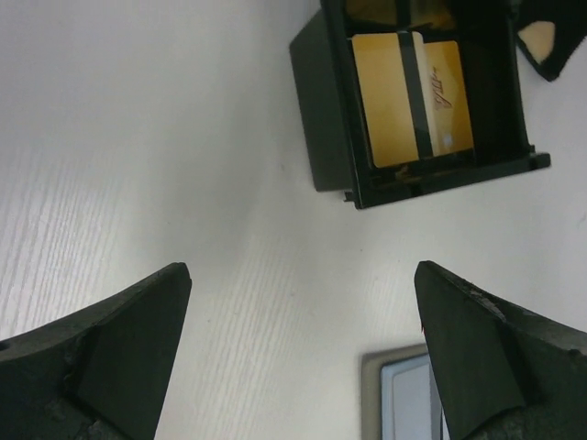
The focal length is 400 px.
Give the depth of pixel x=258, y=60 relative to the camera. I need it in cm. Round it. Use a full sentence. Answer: The camera depth at pixel x=258, y=60 is 26 centimetres.
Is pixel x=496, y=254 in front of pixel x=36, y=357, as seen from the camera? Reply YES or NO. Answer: NO.
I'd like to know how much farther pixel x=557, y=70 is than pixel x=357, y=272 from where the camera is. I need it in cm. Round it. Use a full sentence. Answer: In this image, pixel x=557, y=70 is behind pixel x=357, y=272 by roughly 5 centimetres.
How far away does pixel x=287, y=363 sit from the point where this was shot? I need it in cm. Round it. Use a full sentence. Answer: The camera is separated from pixel x=287, y=363 by 27 centimetres.
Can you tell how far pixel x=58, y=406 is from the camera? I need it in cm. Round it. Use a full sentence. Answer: Pixel x=58, y=406 has a depth from the camera of 7 centimetres.
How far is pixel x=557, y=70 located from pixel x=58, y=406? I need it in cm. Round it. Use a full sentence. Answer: Measured point to point, pixel x=557, y=70 and pixel x=58, y=406 are 41 centimetres apart.
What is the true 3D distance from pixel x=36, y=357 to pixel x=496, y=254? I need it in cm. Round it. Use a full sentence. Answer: The straight-line distance between pixel x=36, y=357 and pixel x=496, y=254 is 34 centimetres.
